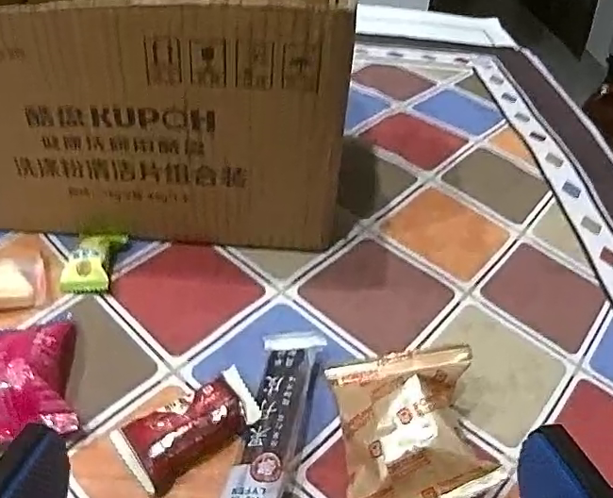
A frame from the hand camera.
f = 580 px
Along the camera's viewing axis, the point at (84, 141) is 28.6 cm out.
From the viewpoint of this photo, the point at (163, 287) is 31.4 cm away.
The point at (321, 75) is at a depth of 25.8 cm.
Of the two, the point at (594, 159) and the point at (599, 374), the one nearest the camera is the point at (599, 374).
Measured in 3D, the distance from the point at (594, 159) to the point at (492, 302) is 21.2 cm.
